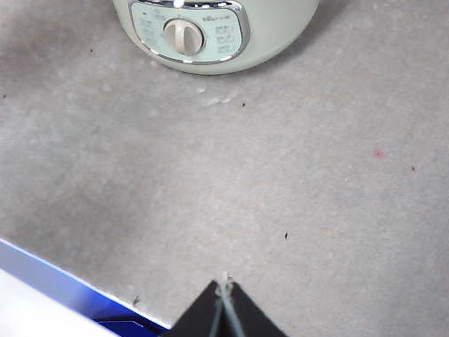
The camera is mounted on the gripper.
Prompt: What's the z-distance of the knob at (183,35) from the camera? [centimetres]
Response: approximately 38.4 centimetres

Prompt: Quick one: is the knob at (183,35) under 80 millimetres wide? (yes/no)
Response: yes

